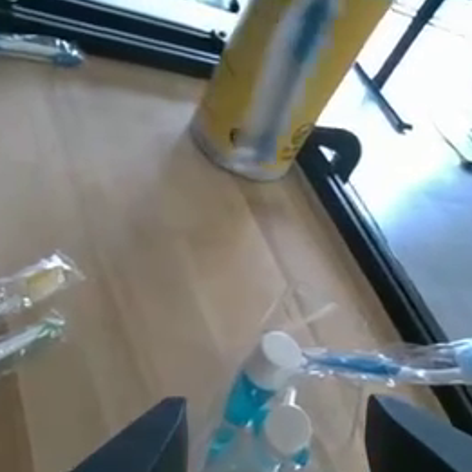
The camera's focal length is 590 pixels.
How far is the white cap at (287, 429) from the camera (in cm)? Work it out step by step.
Physical span ≈ 2.0 cm
Edge pixels: (271, 446), (304, 413)
Apparent span = √((304 − 271)² + (446 − 413)²) = 47 px
Distance = focal length × physical span / apparent span = 590 × 2.0 / 47 = 25.1 cm
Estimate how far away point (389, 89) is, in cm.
326.8
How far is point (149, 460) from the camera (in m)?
0.077
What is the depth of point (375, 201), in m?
2.436
